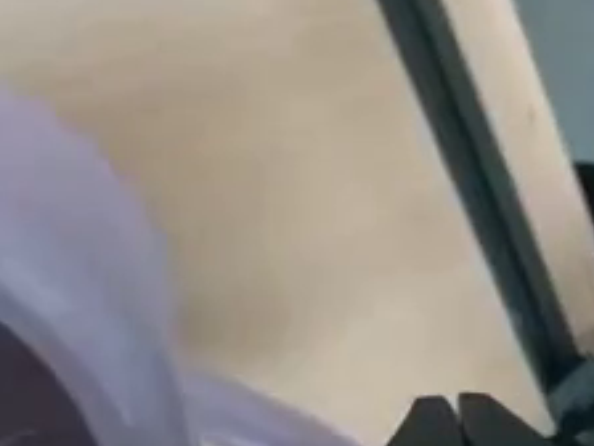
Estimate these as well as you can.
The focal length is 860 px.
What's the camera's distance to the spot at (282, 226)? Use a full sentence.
The distance between the lens and the spot at (282, 226) is 0.194 metres.

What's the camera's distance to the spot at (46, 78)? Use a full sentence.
The distance between the lens and the spot at (46, 78) is 0.178 metres.

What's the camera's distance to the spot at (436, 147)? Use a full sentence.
The distance between the lens and the spot at (436, 147) is 0.199 metres.

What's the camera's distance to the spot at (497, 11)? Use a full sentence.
The distance between the lens and the spot at (497, 11) is 0.232 metres.

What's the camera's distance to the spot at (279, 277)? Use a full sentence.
The distance between the lens and the spot at (279, 277) is 0.196 metres.

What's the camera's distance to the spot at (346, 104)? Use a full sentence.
The distance between the lens and the spot at (346, 104) is 0.192 metres.

